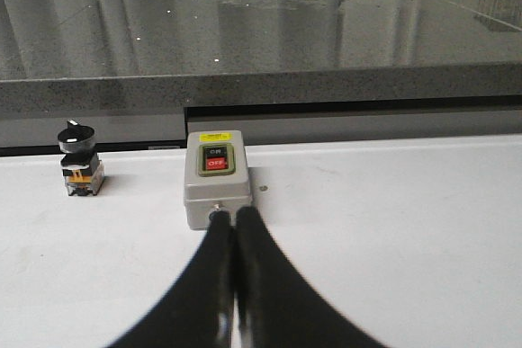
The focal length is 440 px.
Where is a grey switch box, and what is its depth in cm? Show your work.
Position in the image: (217, 187)
Edges: (184, 182), (248, 175)
Span in the image = sqrt((248 - 184)^2 + (182 - 175)^2) = 64 px
True span: about 5.6 cm
Distance = focal length * true span / span in the image = 440 * 5.6 / 64 = 38.5 cm
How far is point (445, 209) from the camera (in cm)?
41.5
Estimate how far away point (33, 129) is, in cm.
52.5
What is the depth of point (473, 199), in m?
0.43
